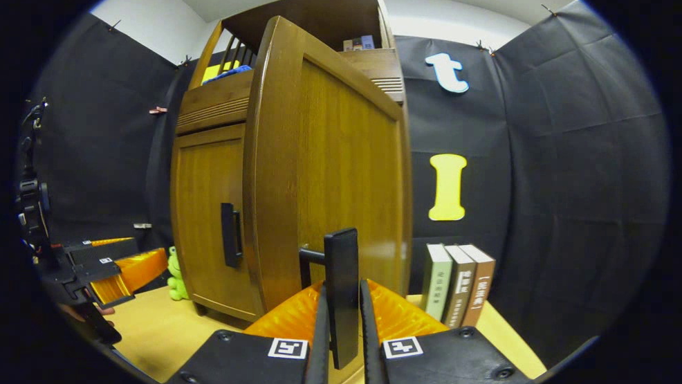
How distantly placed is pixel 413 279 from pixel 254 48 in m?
1.455

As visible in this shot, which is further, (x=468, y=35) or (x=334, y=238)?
(x=468, y=35)

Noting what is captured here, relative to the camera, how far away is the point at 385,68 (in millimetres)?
363

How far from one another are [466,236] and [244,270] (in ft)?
3.145

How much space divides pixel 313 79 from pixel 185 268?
0.615 metres

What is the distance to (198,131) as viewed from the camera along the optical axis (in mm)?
455

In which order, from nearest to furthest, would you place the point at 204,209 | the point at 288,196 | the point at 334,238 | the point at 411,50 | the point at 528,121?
the point at 334,238, the point at 288,196, the point at 204,209, the point at 528,121, the point at 411,50

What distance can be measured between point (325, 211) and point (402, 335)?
13.6 centimetres

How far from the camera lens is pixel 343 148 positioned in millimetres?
217

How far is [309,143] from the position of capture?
6.82 inches

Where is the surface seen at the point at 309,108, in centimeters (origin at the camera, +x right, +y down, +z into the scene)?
(-2.6, -7.7, 17.0)

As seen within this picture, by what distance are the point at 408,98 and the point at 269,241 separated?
1048mm

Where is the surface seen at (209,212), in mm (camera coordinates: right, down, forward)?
(-298, 55, 441)

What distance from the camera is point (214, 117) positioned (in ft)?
1.431

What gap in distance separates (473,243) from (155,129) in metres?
1.854

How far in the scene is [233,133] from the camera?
1.391 ft

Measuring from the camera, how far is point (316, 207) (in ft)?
0.593

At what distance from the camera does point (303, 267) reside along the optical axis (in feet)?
0.531

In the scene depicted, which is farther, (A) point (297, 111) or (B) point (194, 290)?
(B) point (194, 290)

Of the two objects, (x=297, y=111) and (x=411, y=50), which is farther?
(x=411, y=50)

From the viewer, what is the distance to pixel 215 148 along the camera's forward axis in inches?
17.15

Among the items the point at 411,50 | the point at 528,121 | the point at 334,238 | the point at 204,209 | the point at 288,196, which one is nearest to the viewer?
the point at 334,238

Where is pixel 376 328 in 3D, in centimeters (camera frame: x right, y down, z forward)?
(1.5, 6.8, 8.0)
